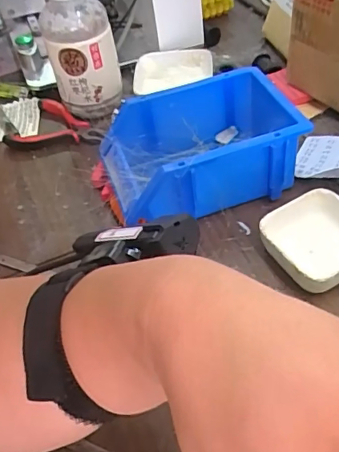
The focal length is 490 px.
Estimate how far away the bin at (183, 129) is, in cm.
48.1
